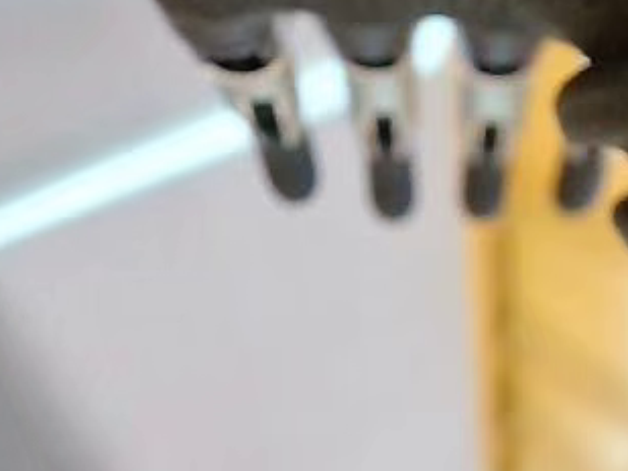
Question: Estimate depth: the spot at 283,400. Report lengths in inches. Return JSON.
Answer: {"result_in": 39.4}

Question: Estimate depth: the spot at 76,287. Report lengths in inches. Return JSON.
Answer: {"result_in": 29.4}

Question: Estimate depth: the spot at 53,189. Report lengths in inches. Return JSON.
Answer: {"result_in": 27.6}

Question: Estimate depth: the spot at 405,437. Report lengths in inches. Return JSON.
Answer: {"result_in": 49.5}

